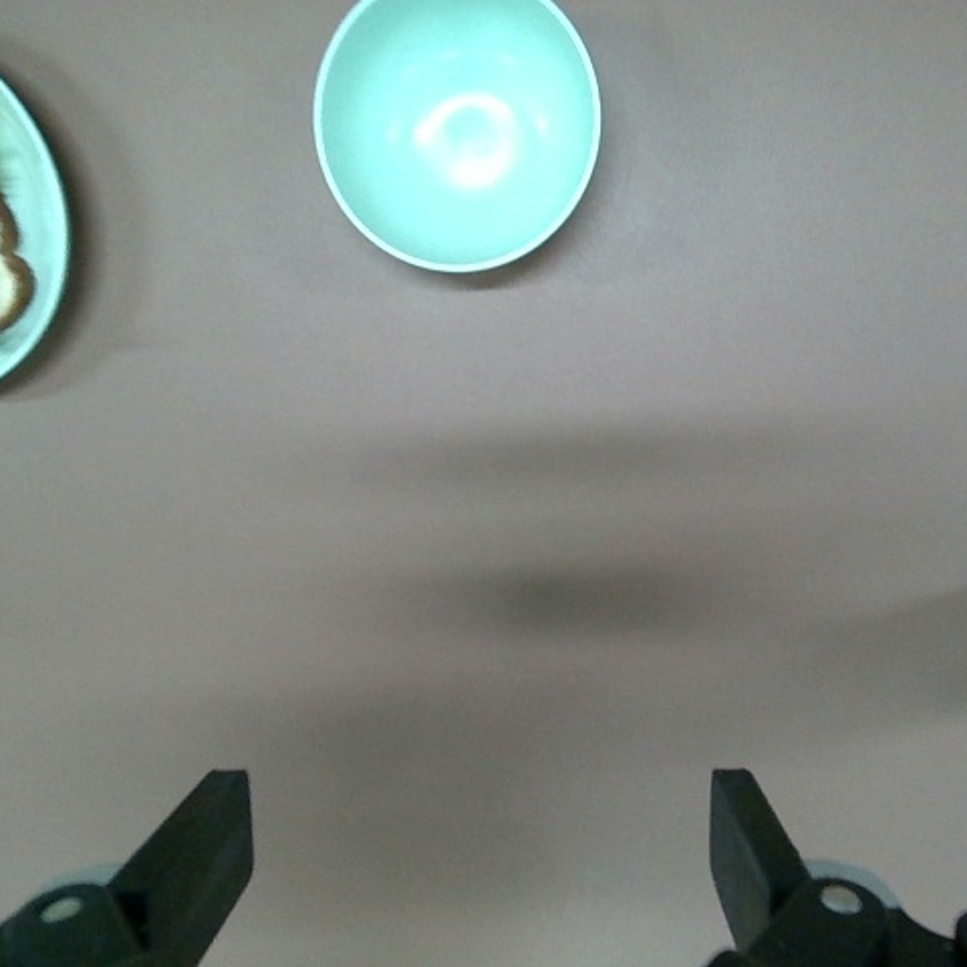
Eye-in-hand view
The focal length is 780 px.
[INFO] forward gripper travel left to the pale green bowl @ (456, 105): 10 inches
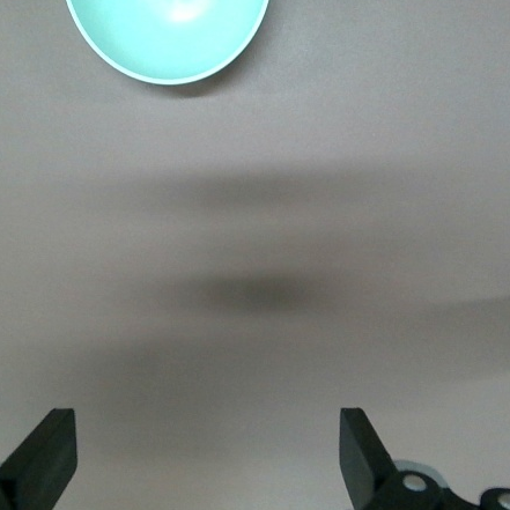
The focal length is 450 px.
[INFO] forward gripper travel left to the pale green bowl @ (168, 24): 7 inches
